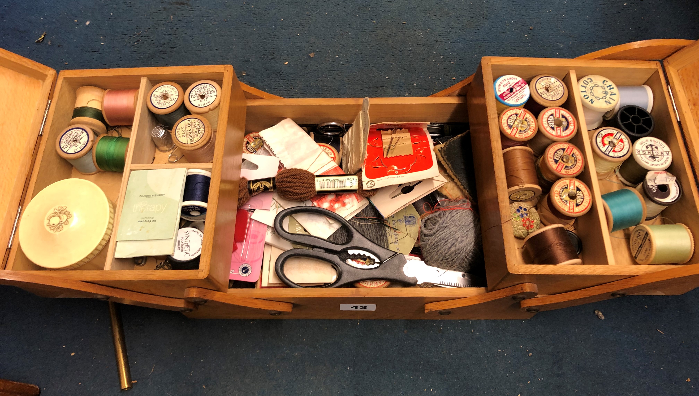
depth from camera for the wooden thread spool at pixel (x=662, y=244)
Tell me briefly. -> The camera is separated from the wooden thread spool at pixel (x=662, y=244) by 16.6 inches.
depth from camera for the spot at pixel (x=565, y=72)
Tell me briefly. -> The camera is separated from the spot at pixel (x=565, y=72) by 18.7 inches.
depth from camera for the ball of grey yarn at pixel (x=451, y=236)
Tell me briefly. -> The camera is separated from the ball of grey yarn at pixel (x=451, y=236) by 18.8 inches.
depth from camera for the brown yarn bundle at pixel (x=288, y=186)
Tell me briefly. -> The camera is separated from the brown yarn bundle at pixel (x=288, y=186) by 18.4 inches.
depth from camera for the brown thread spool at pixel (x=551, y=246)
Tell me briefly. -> The camera is separated from the brown thread spool at pixel (x=551, y=246) by 16.8 inches.
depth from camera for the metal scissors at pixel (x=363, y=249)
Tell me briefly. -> The camera is separated from the metal scissors at pixel (x=363, y=249) by 18.4 inches.
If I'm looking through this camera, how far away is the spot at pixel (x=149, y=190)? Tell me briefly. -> In this image, the depth of the spot at pixel (x=149, y=190) is roughly 16.6 inches.
